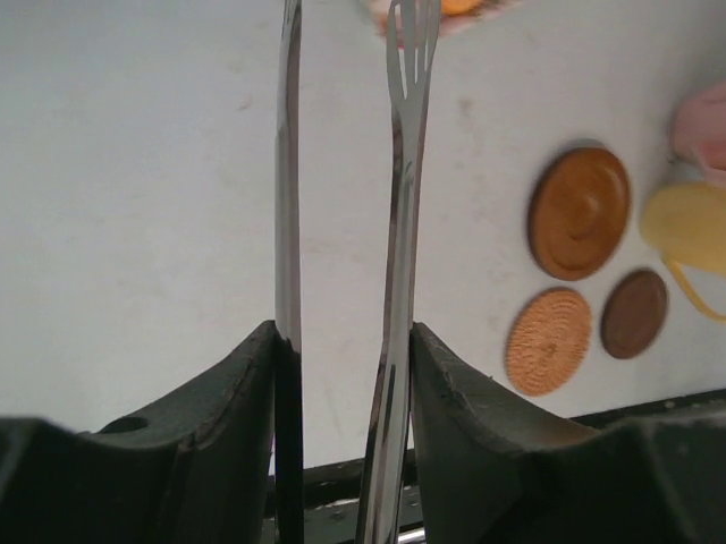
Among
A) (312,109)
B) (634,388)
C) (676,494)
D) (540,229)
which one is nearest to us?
(676,494)

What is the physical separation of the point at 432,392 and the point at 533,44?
324mm

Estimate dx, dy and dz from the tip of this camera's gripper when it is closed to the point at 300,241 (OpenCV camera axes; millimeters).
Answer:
(-35, -37, 161)

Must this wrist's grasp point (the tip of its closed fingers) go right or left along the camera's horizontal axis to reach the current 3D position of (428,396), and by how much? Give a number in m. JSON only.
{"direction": "right", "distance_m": 0.020}

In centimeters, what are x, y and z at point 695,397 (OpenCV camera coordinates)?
(39.0, 14.7, 57.4)

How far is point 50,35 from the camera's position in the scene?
22.7 cm

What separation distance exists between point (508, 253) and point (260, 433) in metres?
0.310

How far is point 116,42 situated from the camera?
0.239 m

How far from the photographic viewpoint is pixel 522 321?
0.409m

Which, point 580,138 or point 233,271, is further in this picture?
point 580,138

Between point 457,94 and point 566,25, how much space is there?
10.6cm

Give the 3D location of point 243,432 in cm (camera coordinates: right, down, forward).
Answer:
(-2.4, 3.2, 9.7)

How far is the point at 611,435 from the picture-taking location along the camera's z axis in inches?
1.61

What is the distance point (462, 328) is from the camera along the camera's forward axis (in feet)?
1.269

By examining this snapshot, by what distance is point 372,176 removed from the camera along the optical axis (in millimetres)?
319

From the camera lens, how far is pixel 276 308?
0.315 m

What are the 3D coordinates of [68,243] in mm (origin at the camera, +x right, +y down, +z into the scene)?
(-155, -15, 253)

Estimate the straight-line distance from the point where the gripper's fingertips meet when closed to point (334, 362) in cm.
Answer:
20.0

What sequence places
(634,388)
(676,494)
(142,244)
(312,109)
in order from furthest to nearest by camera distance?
1. (634,388)
2. (312,109)
3. (142,244)
4. (676,494)

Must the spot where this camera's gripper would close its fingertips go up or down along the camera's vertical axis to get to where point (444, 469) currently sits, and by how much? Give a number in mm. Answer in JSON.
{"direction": "down", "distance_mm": 21}

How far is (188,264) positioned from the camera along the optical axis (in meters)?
0.283

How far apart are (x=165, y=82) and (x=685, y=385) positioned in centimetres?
60.8

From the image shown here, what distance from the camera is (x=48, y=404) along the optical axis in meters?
0.268

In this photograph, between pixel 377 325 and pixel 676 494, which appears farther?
pixel 377 325

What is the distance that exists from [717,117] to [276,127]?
1.147 ft

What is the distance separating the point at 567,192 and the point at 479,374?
1.078ft

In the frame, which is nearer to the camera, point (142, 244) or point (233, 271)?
point (142, 244)
